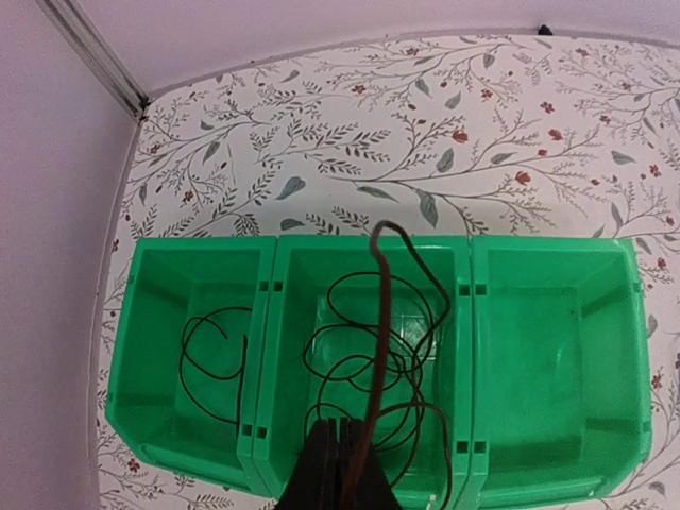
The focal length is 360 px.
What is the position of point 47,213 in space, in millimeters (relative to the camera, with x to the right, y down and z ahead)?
(-331, -42, 322)

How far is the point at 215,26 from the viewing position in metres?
0.39

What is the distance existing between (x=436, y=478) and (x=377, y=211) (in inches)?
8.67

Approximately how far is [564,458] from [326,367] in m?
0.20

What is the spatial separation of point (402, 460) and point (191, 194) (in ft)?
1.06

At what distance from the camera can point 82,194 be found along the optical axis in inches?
14.98

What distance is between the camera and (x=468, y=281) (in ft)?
0.66

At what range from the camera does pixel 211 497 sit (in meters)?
0.24

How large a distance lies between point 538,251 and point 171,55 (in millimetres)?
504

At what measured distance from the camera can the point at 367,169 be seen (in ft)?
1.10

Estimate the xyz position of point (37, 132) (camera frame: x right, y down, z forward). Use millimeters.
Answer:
(-346, -136, 305)

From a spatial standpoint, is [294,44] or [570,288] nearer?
[570,288]

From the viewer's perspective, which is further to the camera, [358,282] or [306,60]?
[306,60]

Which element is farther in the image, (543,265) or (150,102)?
(150,102)

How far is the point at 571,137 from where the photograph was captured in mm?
311

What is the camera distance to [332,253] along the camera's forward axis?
228 mm

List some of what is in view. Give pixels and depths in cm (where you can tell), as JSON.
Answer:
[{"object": "dark cable", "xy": [383, 340]}, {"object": "bin", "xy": [531, 361], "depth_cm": 24.3}]

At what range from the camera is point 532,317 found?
0.26m
